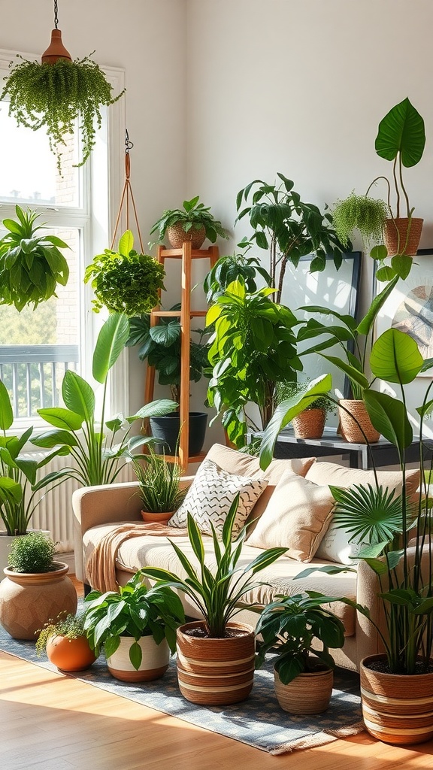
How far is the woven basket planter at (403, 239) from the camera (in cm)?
452.7
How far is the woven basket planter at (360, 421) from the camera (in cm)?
460.2
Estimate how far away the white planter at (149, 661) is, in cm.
384.0
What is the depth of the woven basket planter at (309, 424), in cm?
486.7
